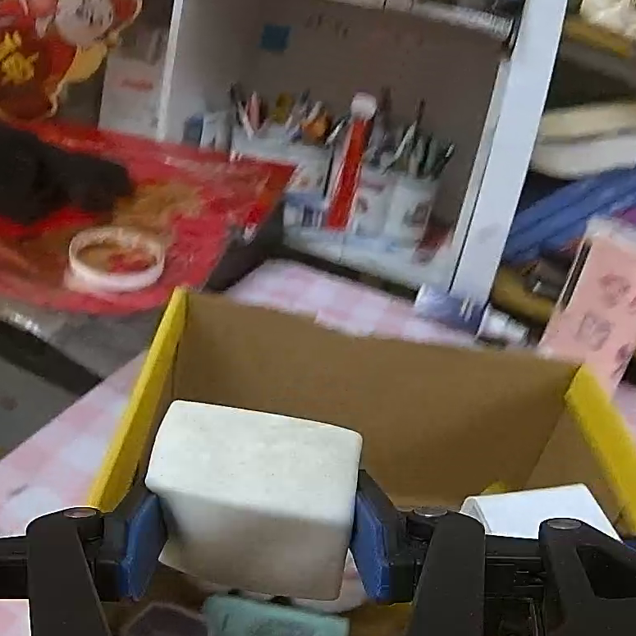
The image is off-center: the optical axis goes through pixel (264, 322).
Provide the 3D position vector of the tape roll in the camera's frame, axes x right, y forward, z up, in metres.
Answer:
(-0.123, 0.511, 0.066)
